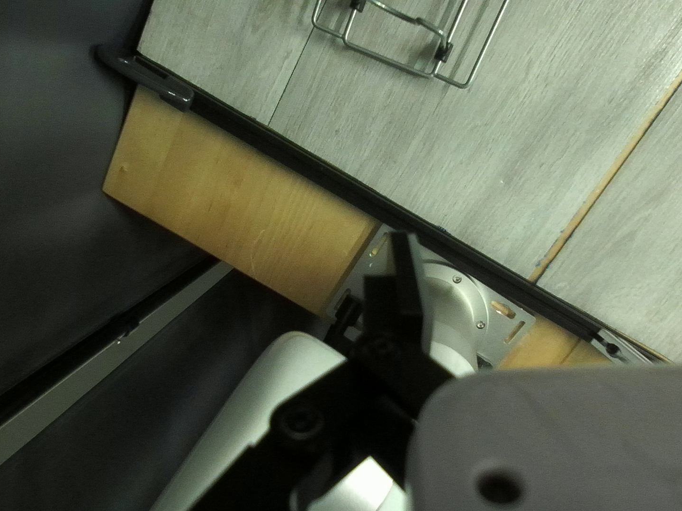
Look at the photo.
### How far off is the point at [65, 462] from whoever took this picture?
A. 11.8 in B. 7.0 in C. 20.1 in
C. 20.1 in

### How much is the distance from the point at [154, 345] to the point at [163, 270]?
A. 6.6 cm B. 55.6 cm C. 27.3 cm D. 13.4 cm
D. 13.4 cm

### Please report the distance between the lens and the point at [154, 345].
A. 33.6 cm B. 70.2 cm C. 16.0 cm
B. 70.2 cm

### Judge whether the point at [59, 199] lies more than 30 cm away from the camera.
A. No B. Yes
B. Yes

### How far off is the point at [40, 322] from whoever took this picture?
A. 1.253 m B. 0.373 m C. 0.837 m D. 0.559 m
D. 0.559 m

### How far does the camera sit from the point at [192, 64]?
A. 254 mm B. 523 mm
B. 523 mm

